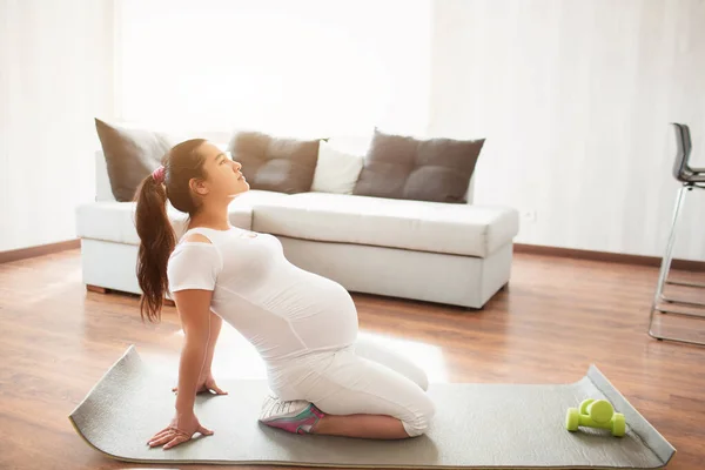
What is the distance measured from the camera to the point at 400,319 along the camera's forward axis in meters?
3.17

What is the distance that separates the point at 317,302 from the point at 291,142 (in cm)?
251

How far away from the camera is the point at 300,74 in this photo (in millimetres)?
5230

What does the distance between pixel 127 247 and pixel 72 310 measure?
403 millimetres

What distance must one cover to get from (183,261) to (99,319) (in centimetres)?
153

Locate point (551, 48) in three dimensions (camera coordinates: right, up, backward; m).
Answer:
(1.38, 1.29, -4.75)

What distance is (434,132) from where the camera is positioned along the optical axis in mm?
5109

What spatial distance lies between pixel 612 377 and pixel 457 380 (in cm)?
57

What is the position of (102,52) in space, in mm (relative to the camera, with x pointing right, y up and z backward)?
(-1848, 1352, -5074)

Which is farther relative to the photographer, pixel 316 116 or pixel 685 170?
pixel 316 116

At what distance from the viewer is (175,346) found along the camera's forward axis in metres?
2.68

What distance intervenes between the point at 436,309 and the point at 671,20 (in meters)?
2.62

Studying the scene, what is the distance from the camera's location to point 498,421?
2.02m

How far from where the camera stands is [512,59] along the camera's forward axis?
192 inches

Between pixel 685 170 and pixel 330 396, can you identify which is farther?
pixel 685 170

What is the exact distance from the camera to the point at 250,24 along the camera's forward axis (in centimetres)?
532

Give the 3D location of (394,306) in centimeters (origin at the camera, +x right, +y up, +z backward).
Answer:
(21, -35, -338)

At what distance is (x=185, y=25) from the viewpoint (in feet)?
17.8

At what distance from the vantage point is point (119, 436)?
1851 mm

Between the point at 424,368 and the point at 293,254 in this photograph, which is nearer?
the point at 424,368

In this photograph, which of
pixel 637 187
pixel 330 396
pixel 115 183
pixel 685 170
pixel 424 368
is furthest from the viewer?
pixel 637 187

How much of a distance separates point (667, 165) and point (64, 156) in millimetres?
4040

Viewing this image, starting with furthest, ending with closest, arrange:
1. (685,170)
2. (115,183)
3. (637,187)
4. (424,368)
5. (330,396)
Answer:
(637,187) > (115,183) > (685,170) > (424,368) > (330,396)
